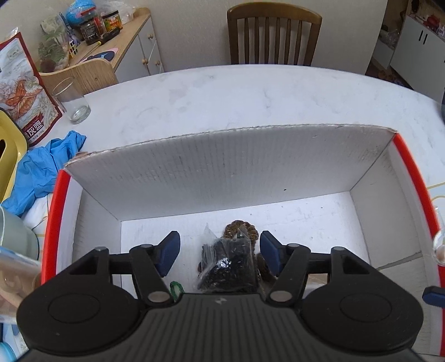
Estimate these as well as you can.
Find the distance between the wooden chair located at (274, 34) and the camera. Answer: 78.6 cm
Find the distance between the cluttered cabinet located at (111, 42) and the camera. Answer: 46.7 cm
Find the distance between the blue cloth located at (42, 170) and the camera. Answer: 21.9 cm
